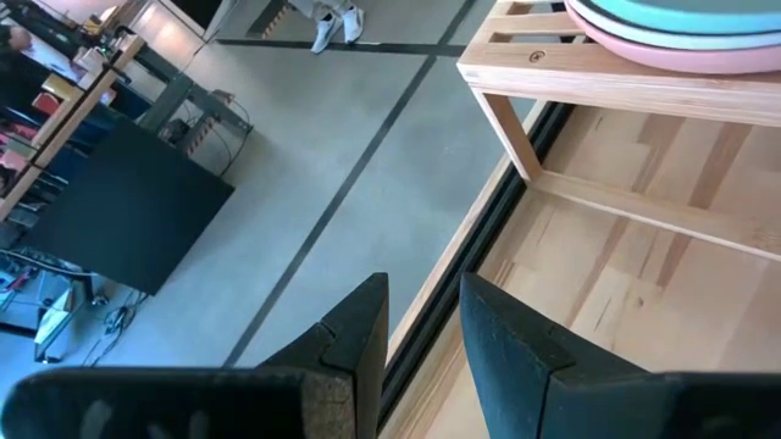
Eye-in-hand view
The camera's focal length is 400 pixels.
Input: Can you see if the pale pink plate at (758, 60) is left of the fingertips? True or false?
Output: False
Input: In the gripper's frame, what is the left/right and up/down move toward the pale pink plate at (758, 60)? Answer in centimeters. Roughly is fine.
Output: 13 cm to the right, 6 cm up
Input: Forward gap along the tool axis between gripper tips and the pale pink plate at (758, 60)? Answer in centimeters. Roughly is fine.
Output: Around 7 cm
